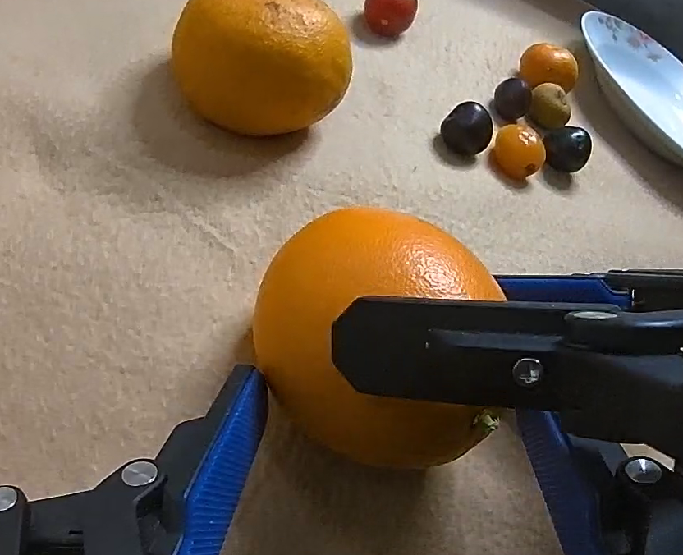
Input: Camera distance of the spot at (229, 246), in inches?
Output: 6.4 in
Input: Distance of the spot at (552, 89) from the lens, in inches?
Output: 9.9 in
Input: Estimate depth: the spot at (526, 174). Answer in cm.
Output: 22.8 cm
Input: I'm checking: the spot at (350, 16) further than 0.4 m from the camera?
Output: Nope
